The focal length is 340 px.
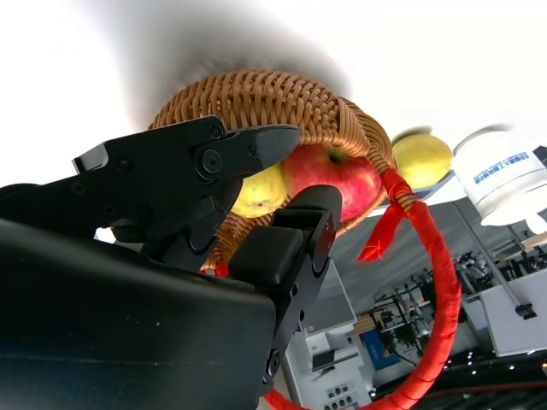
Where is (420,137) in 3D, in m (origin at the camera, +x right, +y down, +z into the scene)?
(0.156, -0.076, 0.364)

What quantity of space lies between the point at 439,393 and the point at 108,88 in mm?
4986

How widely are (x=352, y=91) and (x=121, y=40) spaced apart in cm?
17.8

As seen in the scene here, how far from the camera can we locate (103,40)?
0.180 metres

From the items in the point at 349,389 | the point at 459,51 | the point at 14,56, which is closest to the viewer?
the point at 14,56

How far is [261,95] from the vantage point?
18.0cm

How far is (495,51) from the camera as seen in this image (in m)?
0.293

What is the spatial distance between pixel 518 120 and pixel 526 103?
0.039m

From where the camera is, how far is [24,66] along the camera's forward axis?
0.584 ft

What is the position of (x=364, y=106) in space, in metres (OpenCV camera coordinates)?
(0.080, -0.091, 0.304)

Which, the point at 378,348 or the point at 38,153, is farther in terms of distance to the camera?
the point at 378,348

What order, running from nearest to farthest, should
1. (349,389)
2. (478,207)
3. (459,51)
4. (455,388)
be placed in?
(459,51) < (478,207) < (349,389) < (455,388)

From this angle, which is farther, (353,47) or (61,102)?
(353,47)

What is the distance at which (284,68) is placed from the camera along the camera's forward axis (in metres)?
0.237

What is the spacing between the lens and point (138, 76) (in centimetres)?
20.5

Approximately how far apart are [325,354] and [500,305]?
2.149 m

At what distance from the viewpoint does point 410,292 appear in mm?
4469

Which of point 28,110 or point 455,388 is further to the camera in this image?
point 455,388

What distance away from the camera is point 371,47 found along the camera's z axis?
0.803 feet

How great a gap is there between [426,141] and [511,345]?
1.424m

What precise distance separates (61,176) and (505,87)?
43.2 centimetres

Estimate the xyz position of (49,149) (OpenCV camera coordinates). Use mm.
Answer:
(-157, -40, 232)

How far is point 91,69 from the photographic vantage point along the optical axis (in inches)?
7.55
